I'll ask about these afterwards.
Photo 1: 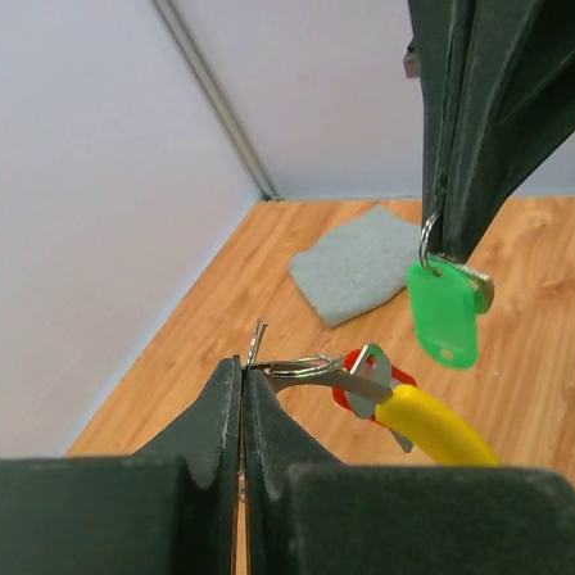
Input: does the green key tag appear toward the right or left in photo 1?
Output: right
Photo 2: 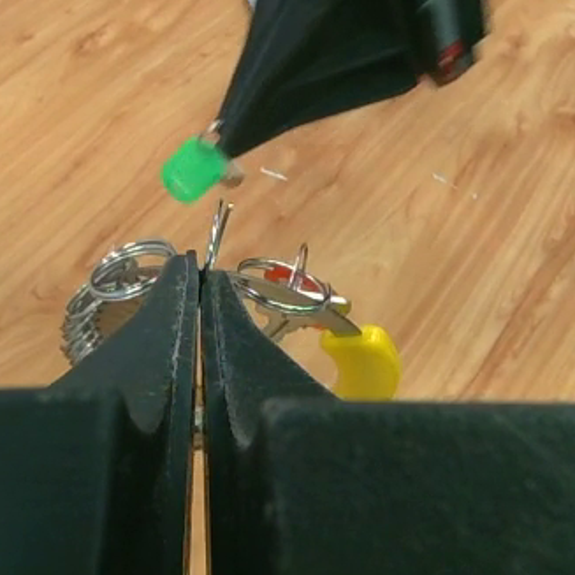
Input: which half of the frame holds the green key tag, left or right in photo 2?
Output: left
